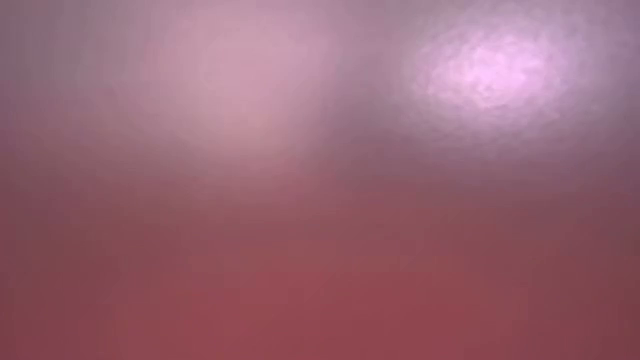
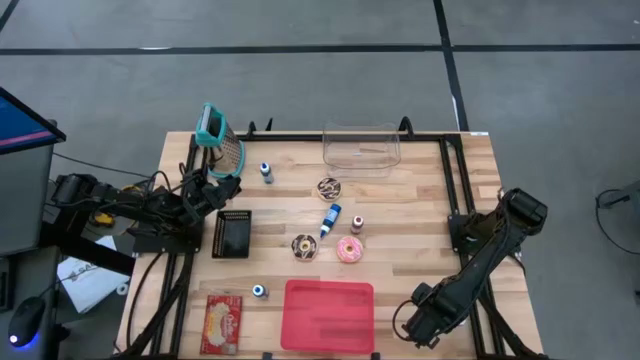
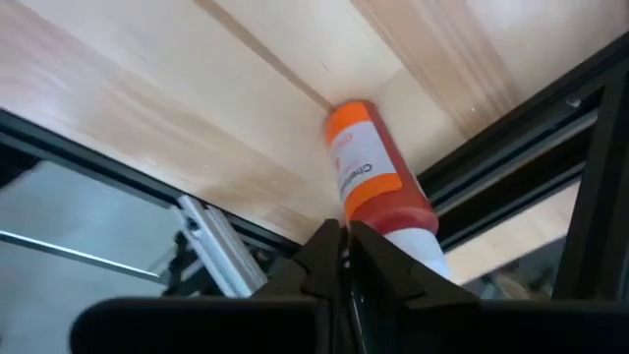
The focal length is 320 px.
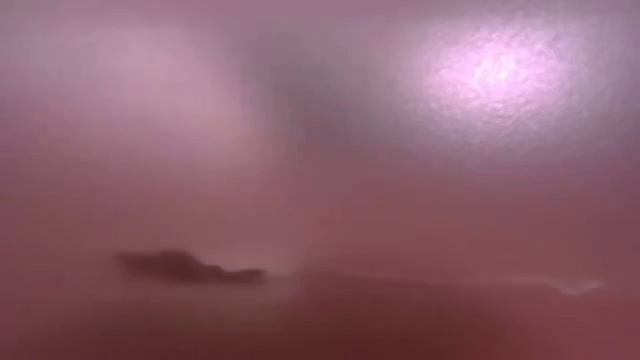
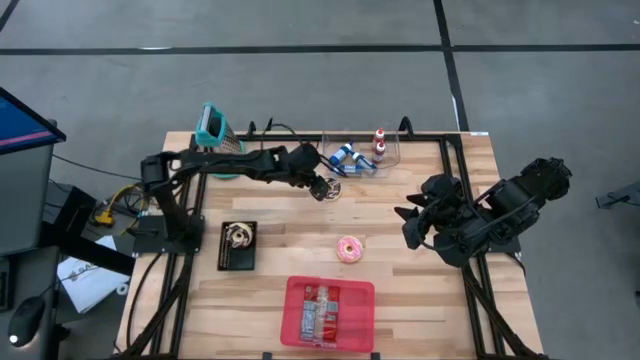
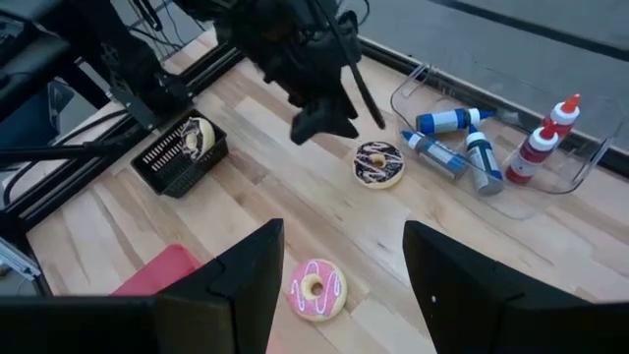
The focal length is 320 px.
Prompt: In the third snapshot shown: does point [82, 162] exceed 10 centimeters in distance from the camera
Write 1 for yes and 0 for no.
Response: 1

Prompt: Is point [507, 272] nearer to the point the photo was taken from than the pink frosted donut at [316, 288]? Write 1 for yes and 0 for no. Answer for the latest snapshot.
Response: 1

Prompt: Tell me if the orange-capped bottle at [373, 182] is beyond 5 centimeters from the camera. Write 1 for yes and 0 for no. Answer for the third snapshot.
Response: 1

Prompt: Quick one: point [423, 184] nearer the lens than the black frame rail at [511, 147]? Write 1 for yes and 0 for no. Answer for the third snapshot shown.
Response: 0

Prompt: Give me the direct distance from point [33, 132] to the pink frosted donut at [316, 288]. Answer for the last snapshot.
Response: ~151.8 centimeters.

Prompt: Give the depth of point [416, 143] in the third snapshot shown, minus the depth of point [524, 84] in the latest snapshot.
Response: -30.1 centimeters.

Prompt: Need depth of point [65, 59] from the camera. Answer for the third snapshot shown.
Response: ~13.8 centimeters.

